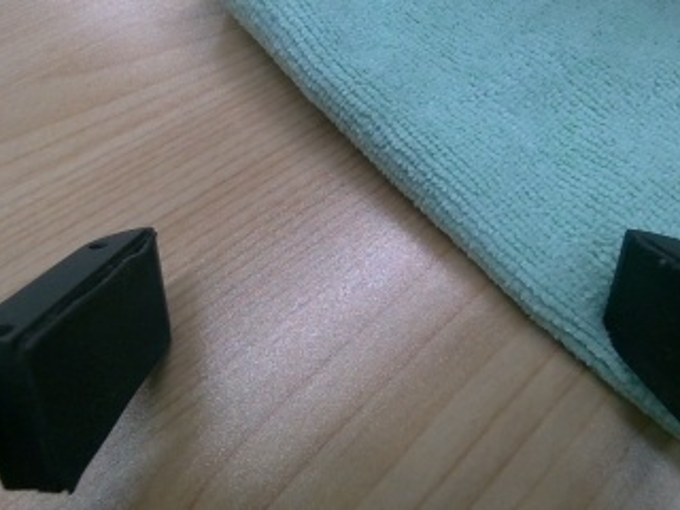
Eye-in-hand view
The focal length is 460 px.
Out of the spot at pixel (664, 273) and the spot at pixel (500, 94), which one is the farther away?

The spot at pixel (500, 94), it's more distant.

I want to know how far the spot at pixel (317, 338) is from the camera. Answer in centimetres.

9.6 centimeters.

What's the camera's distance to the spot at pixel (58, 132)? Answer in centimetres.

Its depth is about 11.7 centimeters.

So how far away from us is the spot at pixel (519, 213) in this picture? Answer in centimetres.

It's 9.3 centimeters away.

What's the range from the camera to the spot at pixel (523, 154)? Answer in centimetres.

Close to 9.9 centimeters.

